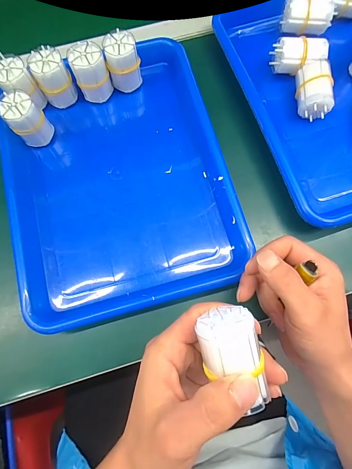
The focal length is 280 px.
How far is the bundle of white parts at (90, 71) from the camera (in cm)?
34.3
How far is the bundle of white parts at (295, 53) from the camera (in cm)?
34.9
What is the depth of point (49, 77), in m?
0.33
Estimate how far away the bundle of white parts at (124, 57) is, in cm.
35.3
